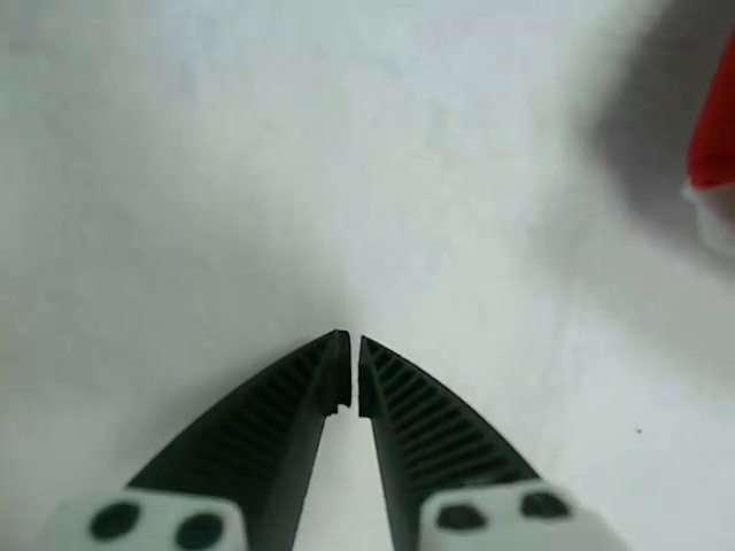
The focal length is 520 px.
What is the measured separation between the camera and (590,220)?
15.7cm

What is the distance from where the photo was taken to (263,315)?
14.3 cm

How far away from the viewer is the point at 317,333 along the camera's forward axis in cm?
14.6

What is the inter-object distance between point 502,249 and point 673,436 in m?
0.08

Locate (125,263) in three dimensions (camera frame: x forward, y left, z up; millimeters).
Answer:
(137, 62, 1)

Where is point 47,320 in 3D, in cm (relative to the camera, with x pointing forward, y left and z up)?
(13.6, 8.1, -1.3)

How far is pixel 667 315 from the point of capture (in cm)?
16.1

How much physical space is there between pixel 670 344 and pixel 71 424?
0.573 ft

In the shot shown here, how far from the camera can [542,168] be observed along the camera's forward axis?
153 mm

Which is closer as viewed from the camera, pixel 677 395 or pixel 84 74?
pixel 84 74

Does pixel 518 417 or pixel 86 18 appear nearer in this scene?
pixel 86 18

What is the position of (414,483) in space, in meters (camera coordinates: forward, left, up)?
(0.084, -0.008, -0.034)

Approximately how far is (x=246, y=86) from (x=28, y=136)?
56 millimetres

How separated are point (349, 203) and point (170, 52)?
60mm

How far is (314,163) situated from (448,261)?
4.7 centimetres

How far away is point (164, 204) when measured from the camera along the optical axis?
13.7cm

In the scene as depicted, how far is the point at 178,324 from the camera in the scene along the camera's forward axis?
5.53 inches

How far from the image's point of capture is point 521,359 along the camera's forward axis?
156 mm

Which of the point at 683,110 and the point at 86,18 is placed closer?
the point at 86,18

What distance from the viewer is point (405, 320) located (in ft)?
0.49

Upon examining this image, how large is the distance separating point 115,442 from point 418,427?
0.09 metres
